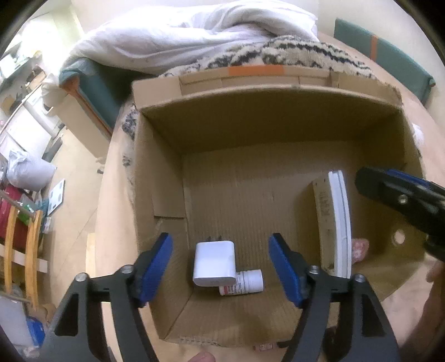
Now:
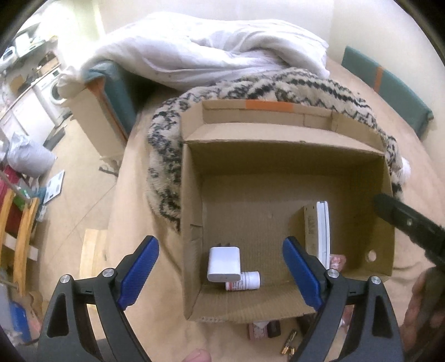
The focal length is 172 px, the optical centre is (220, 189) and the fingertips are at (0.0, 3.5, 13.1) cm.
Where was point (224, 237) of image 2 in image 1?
[216, 229]
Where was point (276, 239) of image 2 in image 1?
[281, 226]
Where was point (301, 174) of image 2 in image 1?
[304, 141]
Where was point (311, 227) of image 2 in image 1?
[324, 207]
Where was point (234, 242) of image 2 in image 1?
[228, 234]
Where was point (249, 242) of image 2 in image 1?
[247, 233]
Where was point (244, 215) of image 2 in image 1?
[238, 198]
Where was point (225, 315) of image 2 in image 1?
[213, 334]
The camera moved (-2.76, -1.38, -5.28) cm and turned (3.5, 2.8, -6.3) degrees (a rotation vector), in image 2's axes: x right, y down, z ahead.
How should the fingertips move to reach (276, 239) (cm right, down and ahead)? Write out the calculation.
Match in image 1: (281, 226)
Lens distortion: small
Corrected for the turn = (281, 226) rotated by (-3.5, -2.8, 6.3) degrees = (268, 243)
Parallax in x = 268 - 276 = -8 px, too small to triangulate
Depth by eye ≈ 24.3 cm
Right of the camera ≈ 8.5 cm
Down from the camera ≈ 7.6 cm
From the fingertips = (right, down, depth) - fingertips = (8.5, 7.6, 24.3) - (0.0, 3.5, 13.1) = (8.5, 4.1, 11.2) cm
Would the fingertips close on that exact spot? no
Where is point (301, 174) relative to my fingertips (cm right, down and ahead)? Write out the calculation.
Match in image 1: (304, 141)
Lens distortion: too large to triangulate
Depth by eye ≈ 26.4 cm
Right of the camera ≈ 13.5 cm
Down from the camera ≈ -2.5 cm
From the fingertips = (right, down, depth) - fingertips = (13.5, -2.5, 26.4) - (0.0, 3.5, 13.1) = (13.5, -6.0, 13.3) cm
Would the fingertips close on that exact spot? no
